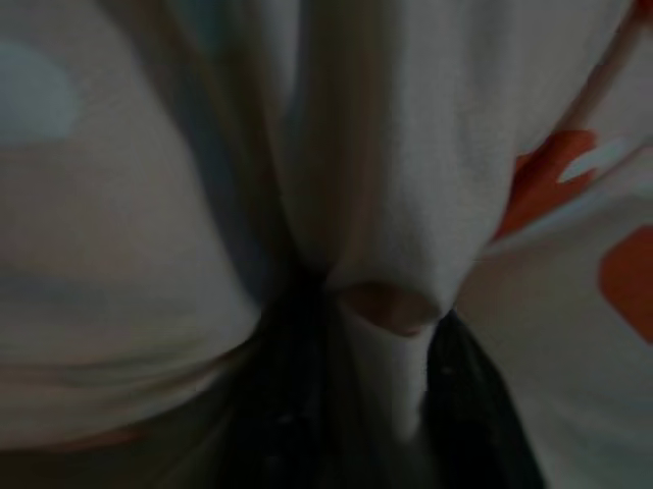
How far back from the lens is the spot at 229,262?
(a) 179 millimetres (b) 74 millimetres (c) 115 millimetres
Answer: (b) 74 millimetres
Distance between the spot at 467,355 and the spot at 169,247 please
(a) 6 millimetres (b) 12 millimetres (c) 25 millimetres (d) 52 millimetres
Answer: (d) 52 millimetres
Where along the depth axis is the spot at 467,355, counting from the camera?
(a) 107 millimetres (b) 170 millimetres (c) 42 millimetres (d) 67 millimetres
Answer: (d) 67 millimetres
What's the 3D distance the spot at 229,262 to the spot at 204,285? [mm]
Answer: 6 millimetres
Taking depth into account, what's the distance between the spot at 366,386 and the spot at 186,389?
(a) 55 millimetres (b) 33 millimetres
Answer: (b) 33 millimetres
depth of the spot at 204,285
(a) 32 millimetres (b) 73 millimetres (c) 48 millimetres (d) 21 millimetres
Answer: (b) 73 millimetres
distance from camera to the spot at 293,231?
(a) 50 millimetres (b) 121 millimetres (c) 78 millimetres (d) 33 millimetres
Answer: (c) 78 millimetres
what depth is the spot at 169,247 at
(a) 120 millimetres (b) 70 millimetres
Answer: (b) 70 millimetres
